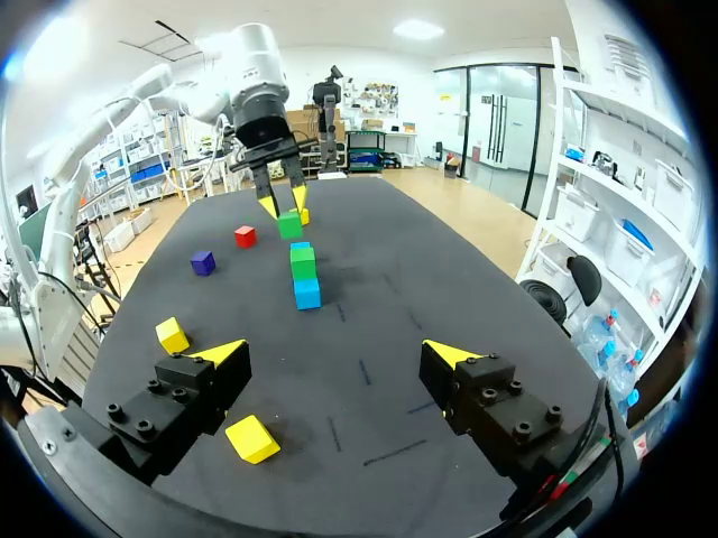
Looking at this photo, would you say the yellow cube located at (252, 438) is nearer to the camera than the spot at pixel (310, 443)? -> yes
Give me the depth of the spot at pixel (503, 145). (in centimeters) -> 292 cm
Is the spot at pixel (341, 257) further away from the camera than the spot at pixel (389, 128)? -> no
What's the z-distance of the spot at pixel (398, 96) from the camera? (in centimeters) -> 391 cm
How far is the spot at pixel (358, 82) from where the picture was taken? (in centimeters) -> 361 cm
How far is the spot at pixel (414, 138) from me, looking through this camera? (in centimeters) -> 440 cm
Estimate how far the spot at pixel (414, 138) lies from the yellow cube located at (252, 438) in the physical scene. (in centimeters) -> 531 cm
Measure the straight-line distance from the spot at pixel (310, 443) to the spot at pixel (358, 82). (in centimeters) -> 501 cm
